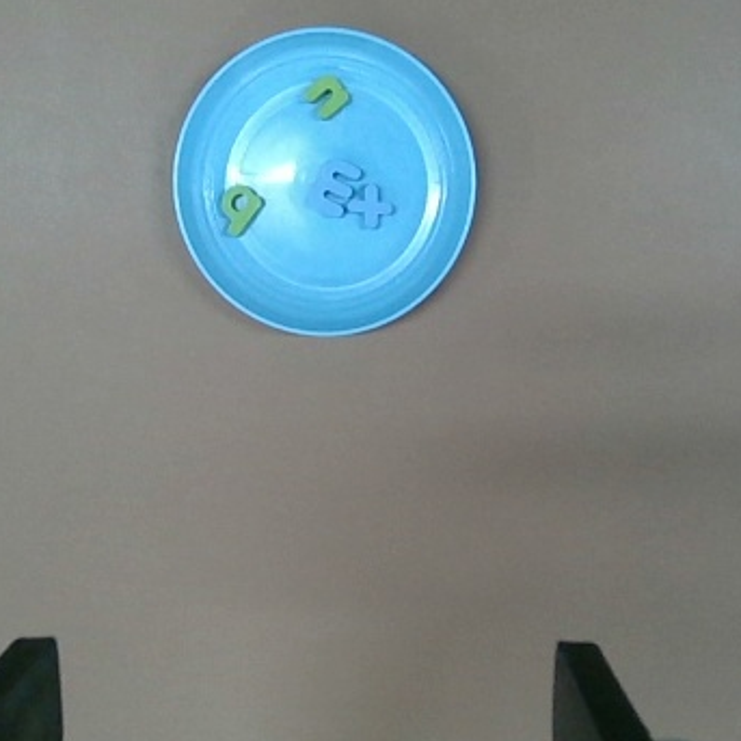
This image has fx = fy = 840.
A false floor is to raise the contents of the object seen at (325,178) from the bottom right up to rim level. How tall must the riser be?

2 centimeters

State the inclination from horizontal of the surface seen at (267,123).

6°

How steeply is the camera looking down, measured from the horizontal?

80°

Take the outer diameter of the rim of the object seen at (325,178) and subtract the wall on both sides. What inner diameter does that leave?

19 centimeters

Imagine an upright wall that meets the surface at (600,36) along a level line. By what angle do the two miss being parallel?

90°

